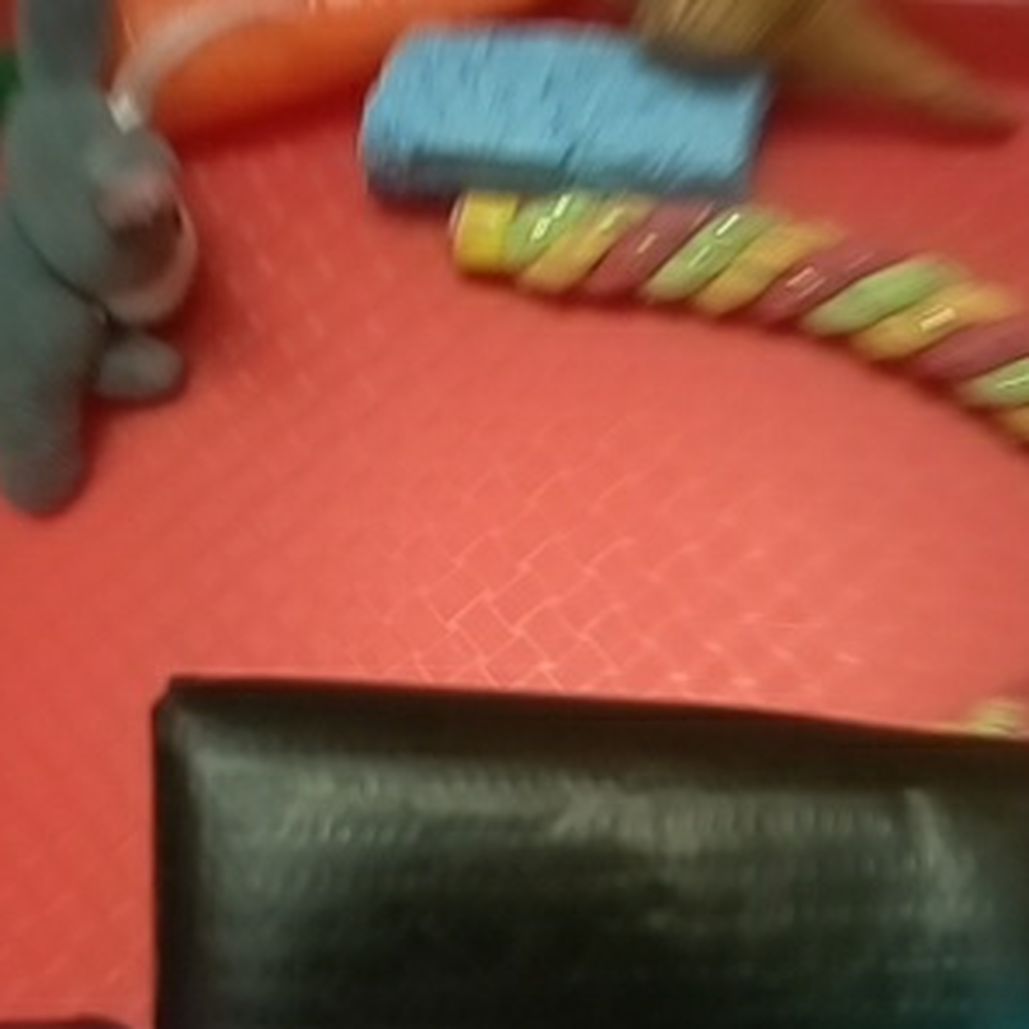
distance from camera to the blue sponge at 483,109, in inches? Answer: 8.0
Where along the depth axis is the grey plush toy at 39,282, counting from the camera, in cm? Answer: 18.7
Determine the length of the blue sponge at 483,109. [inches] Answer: 2.8
